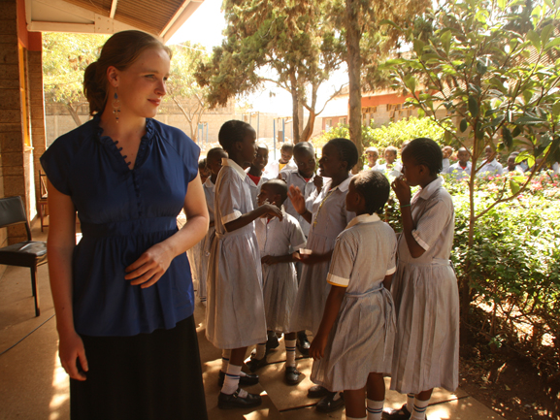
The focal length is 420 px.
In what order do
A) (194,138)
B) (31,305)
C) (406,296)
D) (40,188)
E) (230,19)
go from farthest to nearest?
(194,138)
(230,19)
(40,188)
(31,305)
(406,296)

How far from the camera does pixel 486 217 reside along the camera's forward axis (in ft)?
11.5

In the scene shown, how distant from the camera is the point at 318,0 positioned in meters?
8.74

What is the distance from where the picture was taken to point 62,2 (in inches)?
285

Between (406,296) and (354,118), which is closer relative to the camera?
(406,296)

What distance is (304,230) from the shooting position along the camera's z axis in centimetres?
427

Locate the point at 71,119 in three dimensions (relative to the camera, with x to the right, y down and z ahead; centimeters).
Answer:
(-1619, -700, 3201)

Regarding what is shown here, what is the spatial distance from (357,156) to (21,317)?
3751 mm

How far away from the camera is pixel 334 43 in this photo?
15181 mm

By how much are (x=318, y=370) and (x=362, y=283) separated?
56 cm

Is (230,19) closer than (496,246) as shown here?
No

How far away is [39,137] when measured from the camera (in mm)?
9409

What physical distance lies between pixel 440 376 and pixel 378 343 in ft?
1.77

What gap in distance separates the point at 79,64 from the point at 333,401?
20074mm

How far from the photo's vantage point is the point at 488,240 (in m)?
3.12

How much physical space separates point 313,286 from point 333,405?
786mm

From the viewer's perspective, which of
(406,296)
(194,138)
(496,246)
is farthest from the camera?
(194,138)

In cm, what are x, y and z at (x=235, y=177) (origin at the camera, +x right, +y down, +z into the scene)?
(-29, -22, 272)

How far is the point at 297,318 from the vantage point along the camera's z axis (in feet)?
9.73

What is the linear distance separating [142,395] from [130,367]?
106mm

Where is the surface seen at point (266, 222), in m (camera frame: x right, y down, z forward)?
(-0.11, 0.10, 3.36)

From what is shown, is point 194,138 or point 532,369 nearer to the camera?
point 532,369

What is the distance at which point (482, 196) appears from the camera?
157 inches
